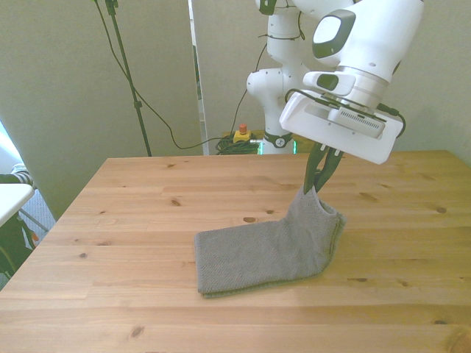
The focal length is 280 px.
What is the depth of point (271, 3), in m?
0.775
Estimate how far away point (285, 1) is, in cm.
77.5
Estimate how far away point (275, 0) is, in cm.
77.2
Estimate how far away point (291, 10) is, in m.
0.804
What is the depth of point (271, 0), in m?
0.767
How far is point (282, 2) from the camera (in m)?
0.777
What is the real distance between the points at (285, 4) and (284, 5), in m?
0.005
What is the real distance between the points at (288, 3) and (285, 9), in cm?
1.9
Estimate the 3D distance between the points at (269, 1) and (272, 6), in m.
0.020
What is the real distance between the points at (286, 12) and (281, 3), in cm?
4.2
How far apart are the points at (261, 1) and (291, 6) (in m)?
0.086
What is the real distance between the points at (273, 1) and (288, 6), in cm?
4.9
